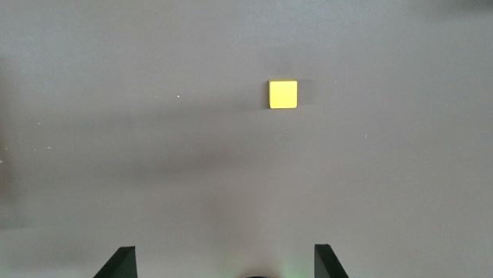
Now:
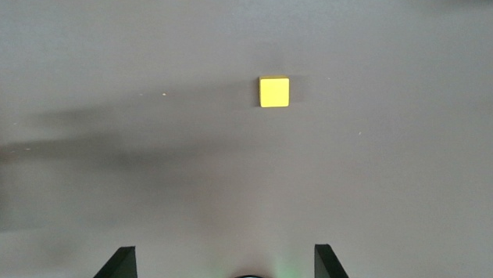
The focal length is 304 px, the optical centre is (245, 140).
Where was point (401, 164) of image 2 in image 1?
[408, 167]
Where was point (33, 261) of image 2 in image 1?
[48, 257]
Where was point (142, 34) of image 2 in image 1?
[159, 40]
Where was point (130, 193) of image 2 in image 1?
[144, 192]
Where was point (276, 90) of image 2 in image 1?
[284, 92]
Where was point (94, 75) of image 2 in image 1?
[113, 78]
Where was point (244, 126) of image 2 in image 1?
[253, 127]
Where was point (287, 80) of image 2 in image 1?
[295, 82]
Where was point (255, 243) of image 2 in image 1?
[264, 244]
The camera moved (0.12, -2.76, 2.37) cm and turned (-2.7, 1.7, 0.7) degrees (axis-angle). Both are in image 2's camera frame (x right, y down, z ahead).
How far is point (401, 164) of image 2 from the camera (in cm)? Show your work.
In image 1: (408, 167)
Lens distortion: small
With the camera's turn undone = (408, 167) rotated by (2.7, -1.7, -0.7) degrees = (396, 150)
Shift in y = 150 - 164 = -14 px
Pixels from centre = 150 - 140 = 10 px
Depth = (focal length * move down - pixels from centre * move ahead) / shift = (304 * (-2.76) - 10 * 2.37) / (-14) = (-839.04 - 23.7) / (-14) = -862.74 / (-14) = 61.6 cm
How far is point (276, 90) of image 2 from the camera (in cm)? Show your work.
In image 1: (284, 92)
Lens distortion: small
With the camera's turn undone = (284, 92) rotated by (2.7, -1.7, -0.7) degrees = (274, 77)
Shift in y = 77 - 90 = -13 px
Pixels from centre = 77 - 140 = -63 px
Depth = (focal length * move down - pixels from centre * move ahead) / shift = (304 * (-2.76) - (-63) * 2.37) / (-13) = (-839.04 - (-149.31)) / (-13) = -689.73 / (-13) = 53.1 cm
